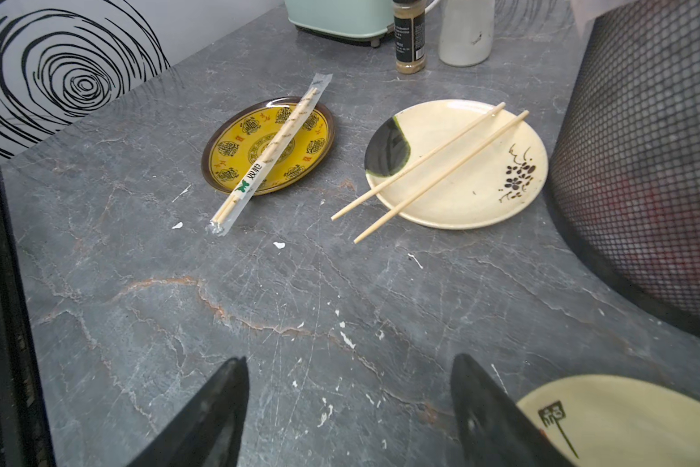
If the goal is to get the yellow plate @ (242,138) nearer the photo's vertical midline, should I tap its left or right side?
=> Left.
In the picture, is moving to the yellow plate @ (242,138) from the centre a move towards or away from the left edge?
=> Towards.
